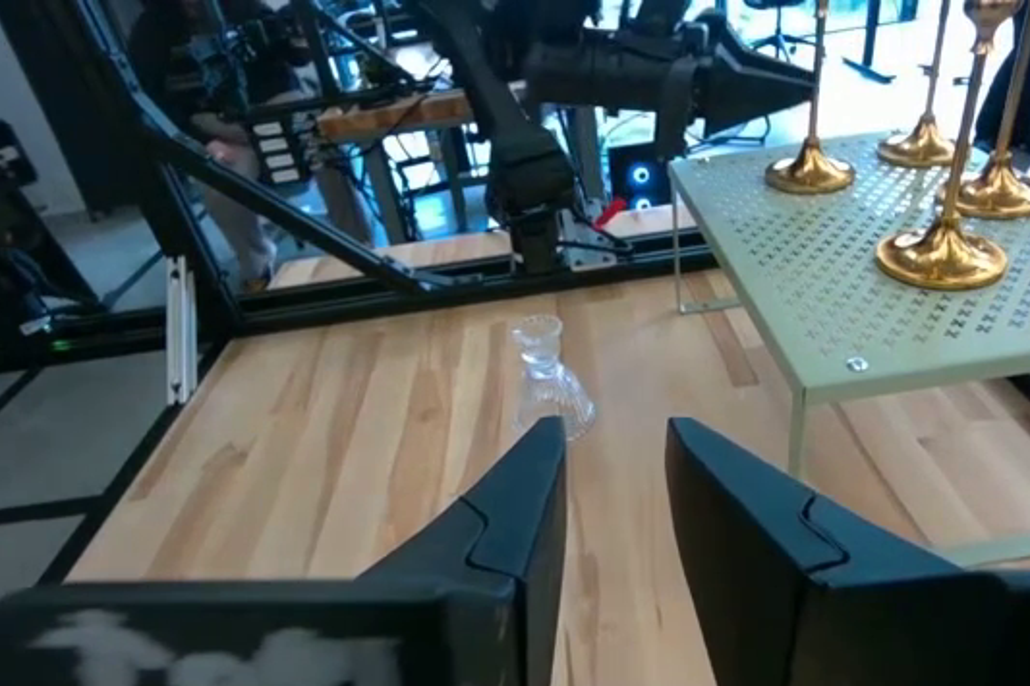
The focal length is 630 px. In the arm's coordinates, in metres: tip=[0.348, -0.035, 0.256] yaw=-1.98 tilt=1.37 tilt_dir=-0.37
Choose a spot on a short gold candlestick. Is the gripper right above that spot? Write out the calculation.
Short gold candlestick: at (1003, 194)
Spot straight below the gripper: below the picture
Gap right in the picture ≈ 0.250 m
Gap up in the picture ≈ 0.305 m
Picture right, in the arm's axes = (cos(yaw), sin(yaw)) = (cos(-1.98), sin(-1.98)) = (-0.398, -0.917)
Picture up, in the arm's axes = (-sin(yaw), cos(yaw)) = (0.917, -0.398)
Move = gap right · picture right + gap up · picture up = 0.250 · (-0.398, -0.917) + 0.305 · (0.917, -0.398) = (0.180, -0.351) m
New position = tip + move = (0.348, -0.035) + (0.180, -0.351) = (0.528, -0.386) m
Distance to move = √(0.180² + (-0.351)²) = 0.394 m
Lined up (within 0.02 m)? 0.394 ≥ 0.02, so no
